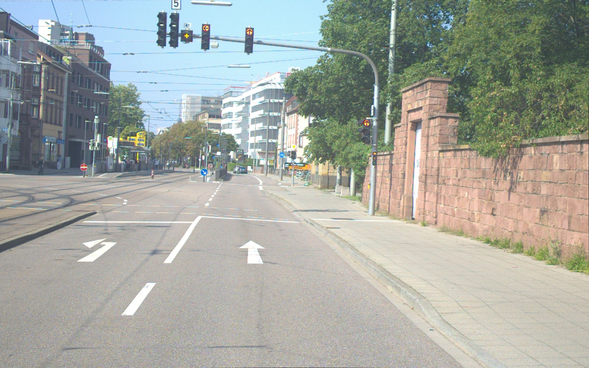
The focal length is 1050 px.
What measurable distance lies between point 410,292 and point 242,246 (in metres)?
8.24

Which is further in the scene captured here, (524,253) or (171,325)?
(524,253)

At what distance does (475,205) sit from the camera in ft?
75.0

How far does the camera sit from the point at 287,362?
27.3ft

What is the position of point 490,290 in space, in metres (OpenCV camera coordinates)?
(2.34, 1.29, 12.41)

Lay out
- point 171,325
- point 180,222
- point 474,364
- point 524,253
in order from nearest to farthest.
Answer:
point 474,364
point 171,325
point 524,253
point 180,222

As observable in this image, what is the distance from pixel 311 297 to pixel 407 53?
1343 inches

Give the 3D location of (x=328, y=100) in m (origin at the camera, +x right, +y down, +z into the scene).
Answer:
(1.65, -3.62, 47.99)

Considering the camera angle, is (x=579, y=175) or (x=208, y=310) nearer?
(x=208, y=310)

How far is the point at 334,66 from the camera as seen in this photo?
45.4 m

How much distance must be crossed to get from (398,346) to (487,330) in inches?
45.4

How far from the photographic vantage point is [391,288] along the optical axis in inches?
529

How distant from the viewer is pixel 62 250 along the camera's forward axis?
60.6 ft

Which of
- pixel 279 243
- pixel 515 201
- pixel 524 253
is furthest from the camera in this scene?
pixel 279 243

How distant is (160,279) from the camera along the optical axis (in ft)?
46.5

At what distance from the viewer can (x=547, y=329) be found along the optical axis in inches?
392

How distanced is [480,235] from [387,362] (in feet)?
45.7

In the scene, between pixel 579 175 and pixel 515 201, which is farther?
pixel 515 201

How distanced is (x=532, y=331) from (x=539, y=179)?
27.3 ft

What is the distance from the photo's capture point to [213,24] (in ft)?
110

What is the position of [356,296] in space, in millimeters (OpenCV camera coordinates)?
(765, 1388, 12669)

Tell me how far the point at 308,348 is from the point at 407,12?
34437 mm

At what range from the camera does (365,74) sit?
43212 millimetres
